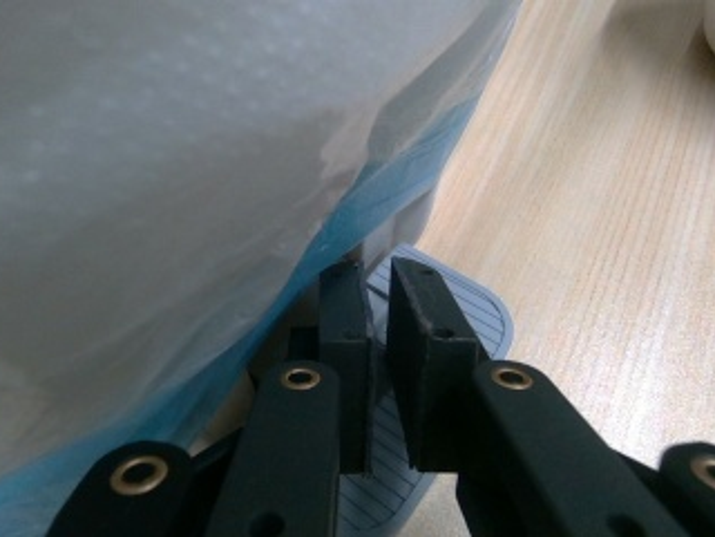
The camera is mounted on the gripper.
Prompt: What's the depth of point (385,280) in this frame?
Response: 11.8 centimeters

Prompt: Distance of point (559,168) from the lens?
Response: 16.5 centimeters

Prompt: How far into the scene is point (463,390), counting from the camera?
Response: 7.0 centimeters

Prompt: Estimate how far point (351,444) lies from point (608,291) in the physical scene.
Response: 9.4 centimeters

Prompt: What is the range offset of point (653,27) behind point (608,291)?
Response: 8.0 centimeters

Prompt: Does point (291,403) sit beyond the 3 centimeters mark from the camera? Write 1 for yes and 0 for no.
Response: 1

